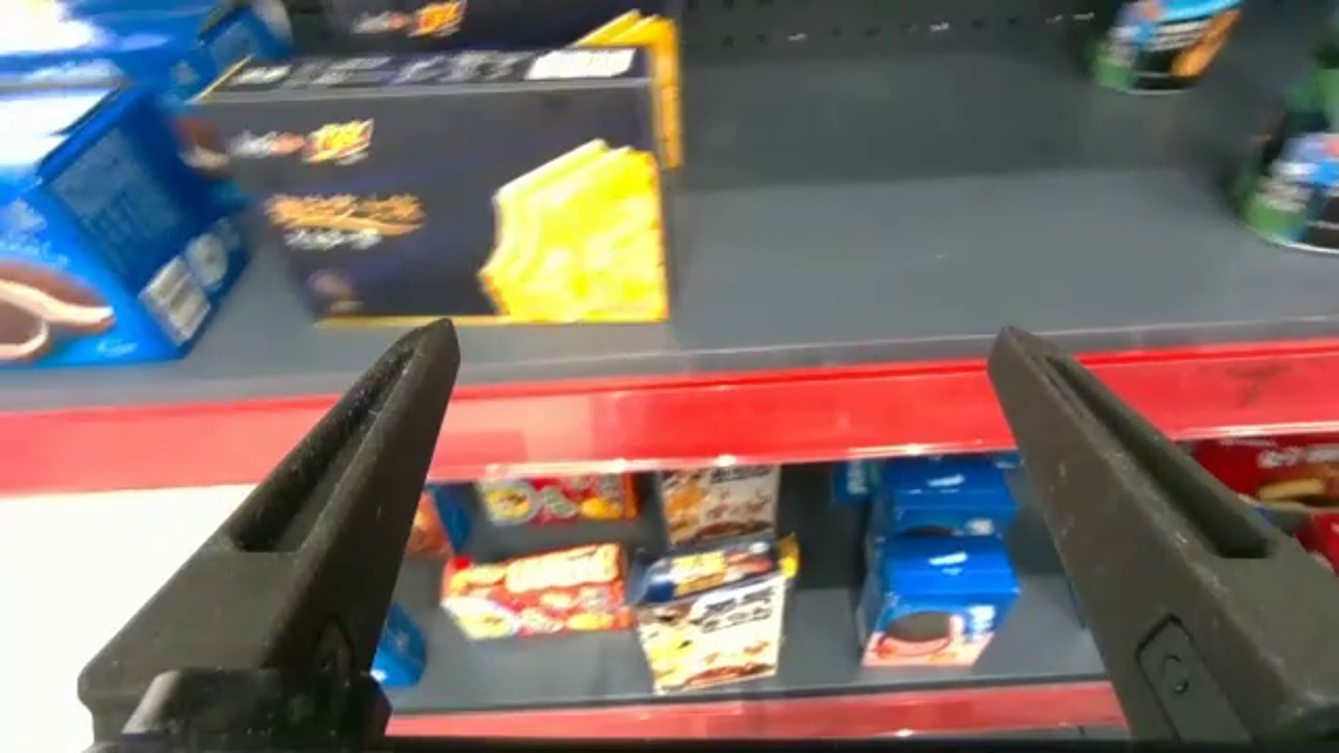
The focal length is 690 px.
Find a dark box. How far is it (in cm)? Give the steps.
Position in the image: (379, 143)
Edges: (254, 195), (660, 183)
Size in pixels = sqrt((660 - 254)^2 + (195 - 183)^2) = 406 px
True size: about 15.4 cm
Depth = focal length * true size / size in pixels = 690 * 15.4 / 406 = 26.2 cm
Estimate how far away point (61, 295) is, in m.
0.265
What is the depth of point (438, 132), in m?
0.237
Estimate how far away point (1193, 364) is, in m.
0.275
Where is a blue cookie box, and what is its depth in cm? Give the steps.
Position in the image: (109, 206)
Edges: (116, 91), (127, 360)
Size in pixels = sqrt((127 - 116)^2 + (360 - 91)^2) = 269 px
True size: about 10.9 cm
Depth = focal length * true size / size in pixels = 690 * 10.9 / 269 = 28.0 cm
